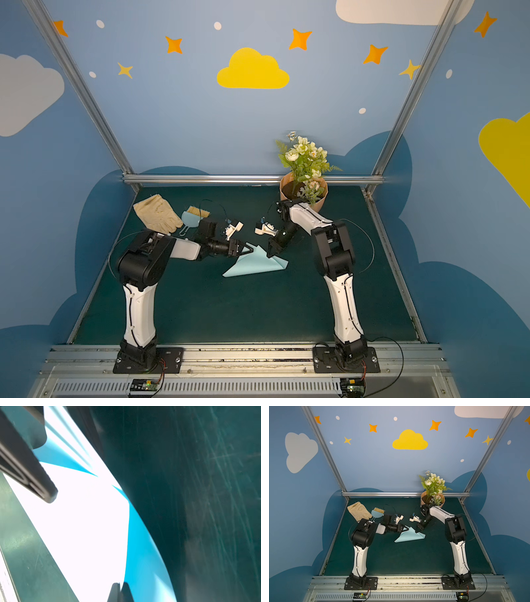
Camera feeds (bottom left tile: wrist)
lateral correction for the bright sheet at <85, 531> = Left
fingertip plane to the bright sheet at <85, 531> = 0.061 m
